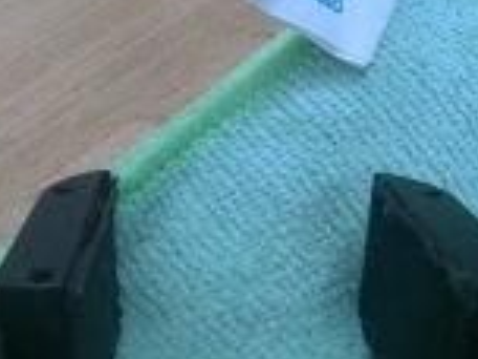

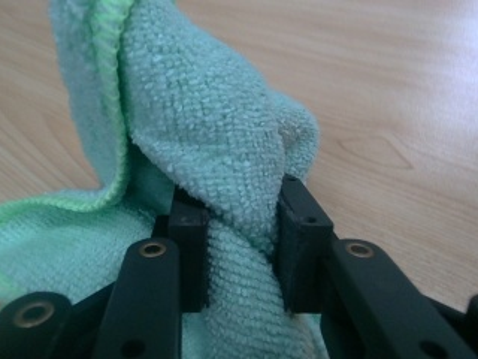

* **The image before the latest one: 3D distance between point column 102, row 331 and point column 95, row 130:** 1.8 inches
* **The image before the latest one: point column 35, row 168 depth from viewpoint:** 4.6 inches
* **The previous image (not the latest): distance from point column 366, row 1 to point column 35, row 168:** 2.5 inches
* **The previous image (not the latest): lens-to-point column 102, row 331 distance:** 3.3 inches
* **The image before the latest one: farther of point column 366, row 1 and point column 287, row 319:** point column 366, row 1
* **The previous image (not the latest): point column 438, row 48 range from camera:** 4.9 inches
